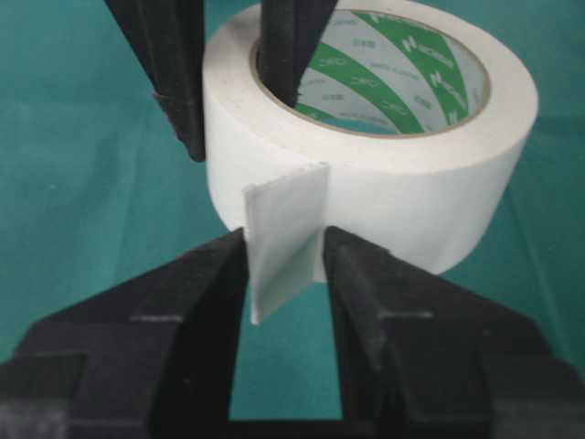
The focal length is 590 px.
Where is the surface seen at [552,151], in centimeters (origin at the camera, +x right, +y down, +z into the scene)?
(19.1, -5.6, 43.0)

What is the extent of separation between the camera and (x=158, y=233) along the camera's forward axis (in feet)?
1.211

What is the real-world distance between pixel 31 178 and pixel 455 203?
12.51 inches

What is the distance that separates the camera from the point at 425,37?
0.233 m

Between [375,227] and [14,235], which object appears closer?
[375,227]

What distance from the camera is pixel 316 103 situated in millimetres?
266

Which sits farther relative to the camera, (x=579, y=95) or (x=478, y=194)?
(x=579, y=95)

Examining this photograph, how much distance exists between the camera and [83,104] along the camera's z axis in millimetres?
449

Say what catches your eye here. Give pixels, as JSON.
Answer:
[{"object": "duct tape", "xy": [384, 138]}]

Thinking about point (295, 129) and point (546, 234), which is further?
point (546, 234)

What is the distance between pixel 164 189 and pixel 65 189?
0.213ft

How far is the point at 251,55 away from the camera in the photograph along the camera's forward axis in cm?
19.5

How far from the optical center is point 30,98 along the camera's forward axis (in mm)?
453

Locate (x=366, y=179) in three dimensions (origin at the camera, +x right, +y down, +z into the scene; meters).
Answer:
(0.022, -0.014, 0.168)

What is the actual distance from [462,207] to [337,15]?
10.6cm

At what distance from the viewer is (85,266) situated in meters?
0.353

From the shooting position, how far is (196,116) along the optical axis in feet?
0.669

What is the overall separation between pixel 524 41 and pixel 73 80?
0.385 metres
